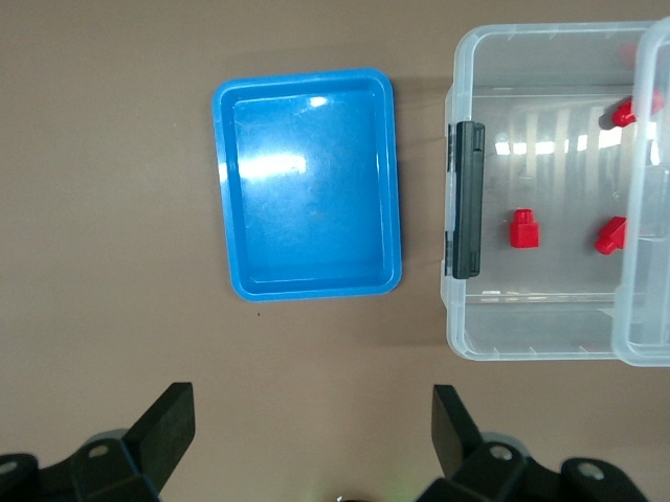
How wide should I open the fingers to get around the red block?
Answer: 39 millimetres
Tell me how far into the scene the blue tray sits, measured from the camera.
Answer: 630 millimetres
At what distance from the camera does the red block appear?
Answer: 599 millimetres
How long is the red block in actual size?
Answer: 58 millimetres
